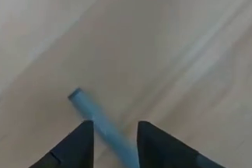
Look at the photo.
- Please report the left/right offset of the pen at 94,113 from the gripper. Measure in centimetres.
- 1.1 centimeters left
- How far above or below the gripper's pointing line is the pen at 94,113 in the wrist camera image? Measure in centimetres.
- 0.2 centimeters up
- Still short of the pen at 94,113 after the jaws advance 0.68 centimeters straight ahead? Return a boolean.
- True
